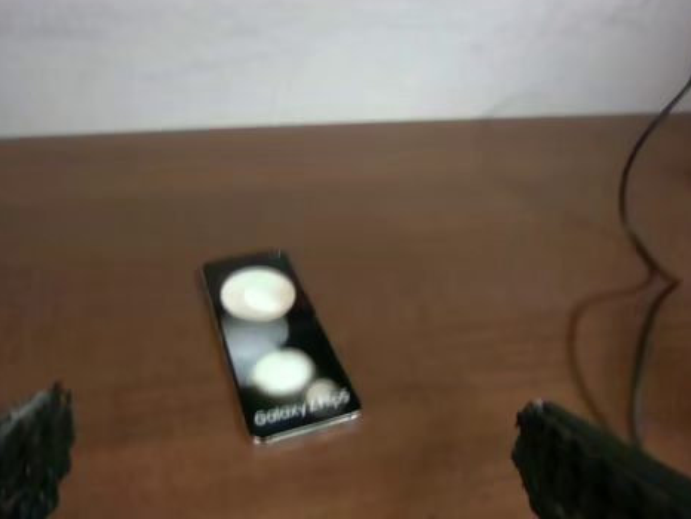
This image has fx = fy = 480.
To grasp the phone seen at 298,399, what opening width is needed? Answer in m. A rough figure will do.
=> 0.07
camera to the phone seen at 298,399 distance pls
Answer in m. A rough figure will do.
=> 0.30
